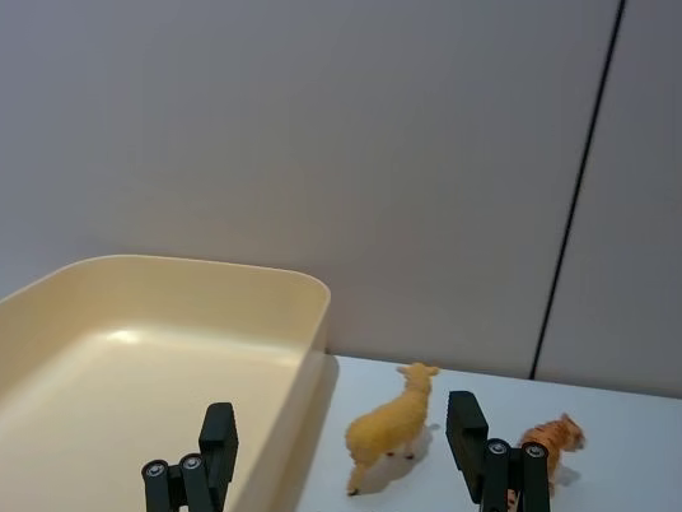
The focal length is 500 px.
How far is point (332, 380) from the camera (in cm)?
44.2
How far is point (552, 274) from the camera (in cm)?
41.6
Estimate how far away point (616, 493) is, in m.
0.348
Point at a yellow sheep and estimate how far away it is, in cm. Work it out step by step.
Location: (388, 427)
Edges: (349, 479), (432, 382)
Size in pixels = sqrt((432 - 349)**2 + (479 - 382)**2) = 128 px
Physical size ~ 8.7 cm
Depth = focal length * physical size / size in pixels = 500 * 8.7 / 128 = 34.0 cm
